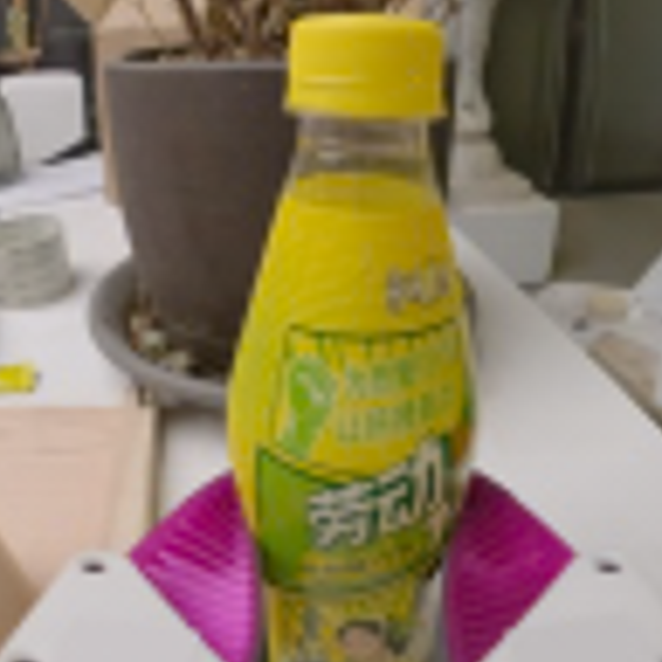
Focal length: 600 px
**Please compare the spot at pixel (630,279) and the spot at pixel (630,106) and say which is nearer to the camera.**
The spot at pixel (630,279).

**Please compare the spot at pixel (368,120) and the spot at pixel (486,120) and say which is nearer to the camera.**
The spot at pixel (368,120).

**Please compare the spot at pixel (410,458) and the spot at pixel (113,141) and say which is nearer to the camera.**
The spot at pixel (410,458).

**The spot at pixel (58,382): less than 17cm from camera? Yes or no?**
No.

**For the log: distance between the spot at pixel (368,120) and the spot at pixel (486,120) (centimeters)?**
Approx. 225.9cm.

